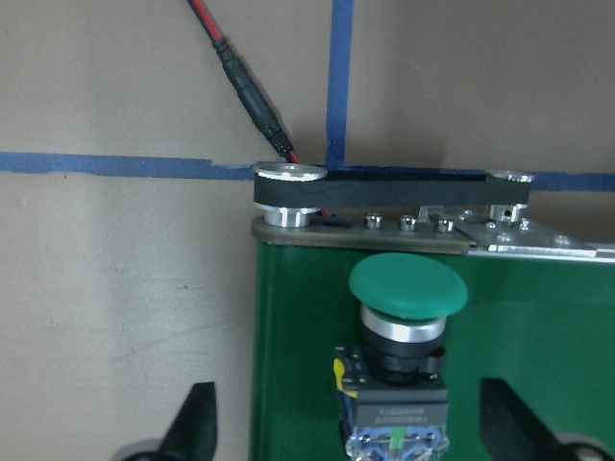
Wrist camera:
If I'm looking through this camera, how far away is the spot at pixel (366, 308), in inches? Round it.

It's about 6 inches away.

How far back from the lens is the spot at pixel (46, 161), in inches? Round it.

Its depth is about 9 inches.

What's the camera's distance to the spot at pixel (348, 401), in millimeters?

Depth: 160 millimeters.

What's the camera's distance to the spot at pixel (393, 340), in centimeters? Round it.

Depth: 15 centimeters.

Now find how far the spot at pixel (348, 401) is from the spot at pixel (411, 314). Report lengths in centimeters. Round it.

Roughly 4 centimeters in a straight line.

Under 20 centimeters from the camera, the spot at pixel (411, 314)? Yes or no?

Yes

